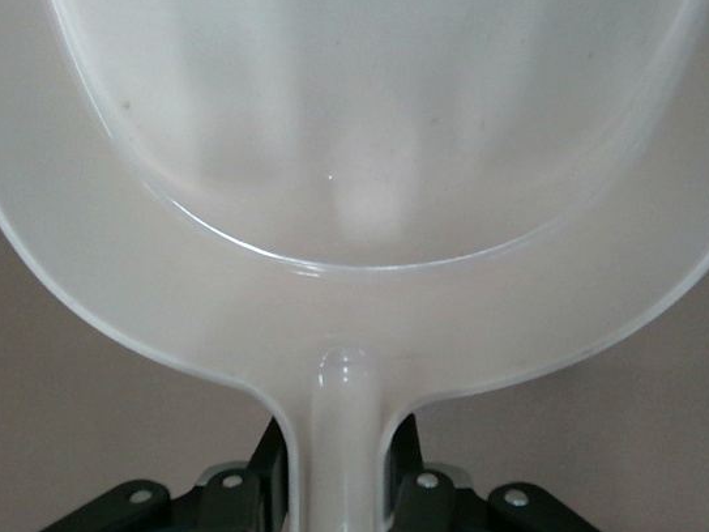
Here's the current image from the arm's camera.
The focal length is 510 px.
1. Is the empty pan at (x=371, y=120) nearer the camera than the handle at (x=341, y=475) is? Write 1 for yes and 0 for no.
0
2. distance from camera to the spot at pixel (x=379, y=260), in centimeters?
19.2 centimeters, roughly.
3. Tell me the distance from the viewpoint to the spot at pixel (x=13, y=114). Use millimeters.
147 millimeters from the camera.
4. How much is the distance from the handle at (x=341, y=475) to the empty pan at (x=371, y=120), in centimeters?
Looks like 11.8 centimeters.
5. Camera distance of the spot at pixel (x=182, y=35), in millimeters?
I'd estimate 174 millimeters.
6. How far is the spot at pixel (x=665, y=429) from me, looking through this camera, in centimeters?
24.8 centimeters from the camera.
